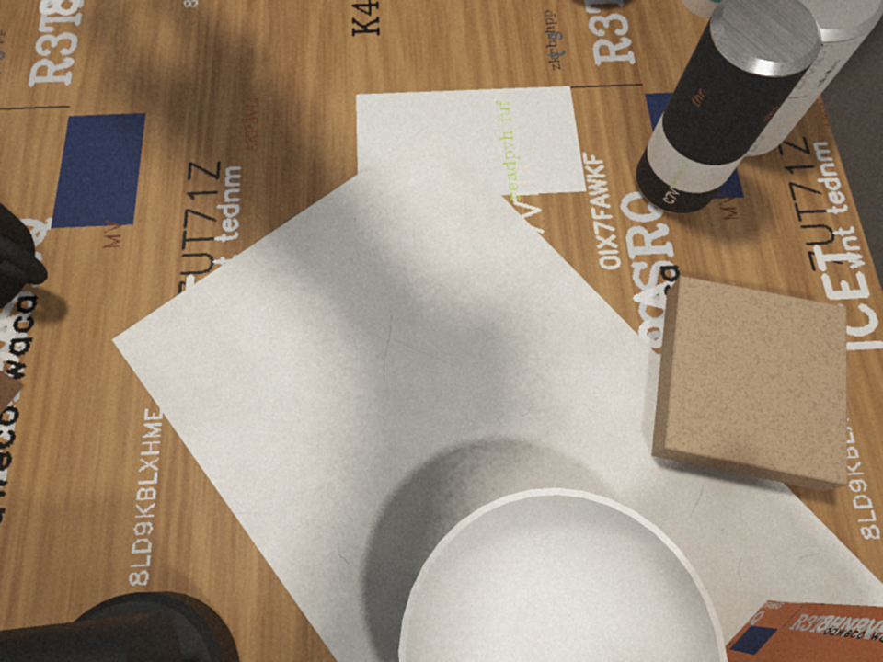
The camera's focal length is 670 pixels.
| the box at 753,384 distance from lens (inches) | 14.5 |
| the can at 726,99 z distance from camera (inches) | 13.2 |
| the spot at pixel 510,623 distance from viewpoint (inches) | 13.6 |
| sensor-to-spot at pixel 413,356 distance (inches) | 15.7 |
